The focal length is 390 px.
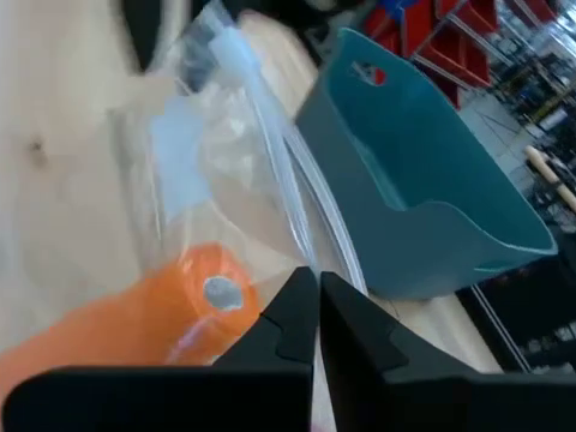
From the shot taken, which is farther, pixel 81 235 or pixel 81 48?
pixel 81 48

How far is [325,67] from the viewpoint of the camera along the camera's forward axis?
39.5 centimetres

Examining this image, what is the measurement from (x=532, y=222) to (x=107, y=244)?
0.390 m

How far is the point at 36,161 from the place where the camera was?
242 mm

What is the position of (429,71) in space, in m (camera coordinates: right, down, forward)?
(1.136, -1.167, 3.151)

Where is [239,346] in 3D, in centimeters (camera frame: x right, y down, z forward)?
(-0.8, 2.1, 6.4)

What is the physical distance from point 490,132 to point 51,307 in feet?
13.860

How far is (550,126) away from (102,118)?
403.2 centimetres

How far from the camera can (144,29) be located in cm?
13.1

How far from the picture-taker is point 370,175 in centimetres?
33.5

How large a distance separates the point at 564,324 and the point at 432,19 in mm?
2162

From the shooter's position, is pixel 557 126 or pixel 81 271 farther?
pixel 557 126

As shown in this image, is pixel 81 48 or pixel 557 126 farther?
pixel 557 126

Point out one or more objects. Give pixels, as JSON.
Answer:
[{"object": "clear plastic bag", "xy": [210, 156]}]

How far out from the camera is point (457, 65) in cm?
312.1

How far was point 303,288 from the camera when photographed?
0.090 meters

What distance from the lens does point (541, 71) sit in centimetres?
345.3

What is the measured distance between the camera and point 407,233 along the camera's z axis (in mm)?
308
